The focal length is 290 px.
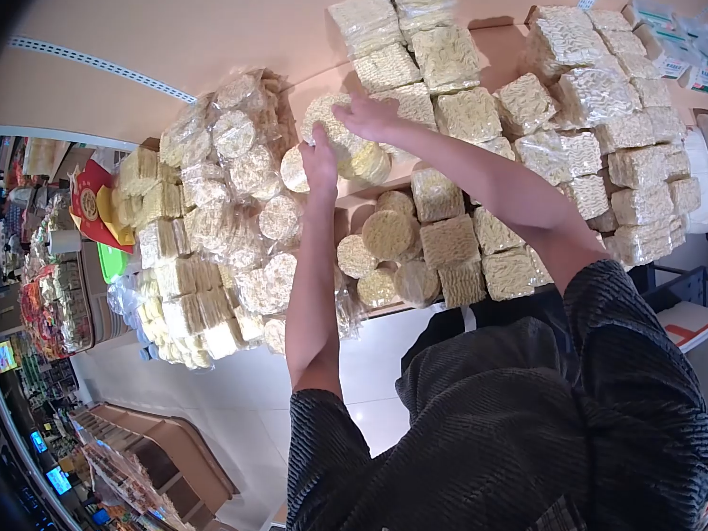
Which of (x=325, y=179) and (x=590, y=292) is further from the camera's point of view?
(x=325, y=179)

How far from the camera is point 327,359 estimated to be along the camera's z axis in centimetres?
40.4

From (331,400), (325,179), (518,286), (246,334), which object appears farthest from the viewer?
(246,334)

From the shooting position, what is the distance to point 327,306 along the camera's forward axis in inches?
16.90

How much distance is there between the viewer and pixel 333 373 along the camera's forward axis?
0.407 metres

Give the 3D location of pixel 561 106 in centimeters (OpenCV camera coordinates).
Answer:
(42.4, -34.4, 42.9)

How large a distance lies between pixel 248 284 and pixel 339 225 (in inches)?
13.79

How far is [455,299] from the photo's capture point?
0.723 metres

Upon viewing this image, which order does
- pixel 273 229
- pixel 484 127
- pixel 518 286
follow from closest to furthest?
pixel 484 127, pixel 518 286, pixel 273 229

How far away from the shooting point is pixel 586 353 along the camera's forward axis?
0.634 feet

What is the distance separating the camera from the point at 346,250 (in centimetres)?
79.6

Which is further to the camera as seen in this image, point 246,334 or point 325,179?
point 246,334

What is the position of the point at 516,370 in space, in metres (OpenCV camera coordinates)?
(0.230, 0.154, 0.353)

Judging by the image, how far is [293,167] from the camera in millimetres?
629

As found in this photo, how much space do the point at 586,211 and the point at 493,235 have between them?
276mm

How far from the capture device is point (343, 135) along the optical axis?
48.1 cm

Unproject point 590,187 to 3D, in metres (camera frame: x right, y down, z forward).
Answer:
(0.594, -0.207, 0.541)

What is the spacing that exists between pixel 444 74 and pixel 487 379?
21.05 inches

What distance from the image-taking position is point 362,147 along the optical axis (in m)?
0.532

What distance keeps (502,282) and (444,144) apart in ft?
1.349

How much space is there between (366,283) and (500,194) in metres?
0.598

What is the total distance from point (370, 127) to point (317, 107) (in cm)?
15.3

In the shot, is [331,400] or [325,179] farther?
[325,179]
